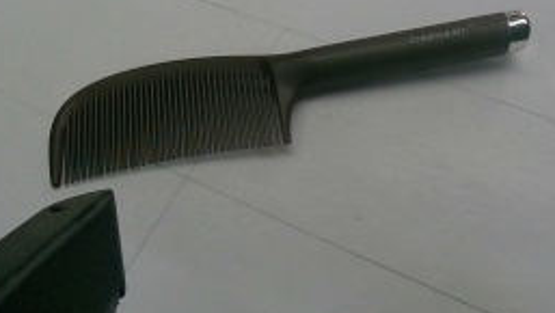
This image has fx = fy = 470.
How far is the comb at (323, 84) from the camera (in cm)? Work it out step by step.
Actual span ~ 21.7 cm
Endpoints: (51, 135), (522, 47)
Span in pixels = sqrt((522 - 51)**2 + (135 - 47)**2) = 479 px
Depth = focal length * actual span / span in pixels = 470 * 21.7 / 479 = 21.3 cm
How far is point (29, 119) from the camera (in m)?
0.219
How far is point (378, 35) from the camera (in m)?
0.212
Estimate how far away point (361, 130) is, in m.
0.209
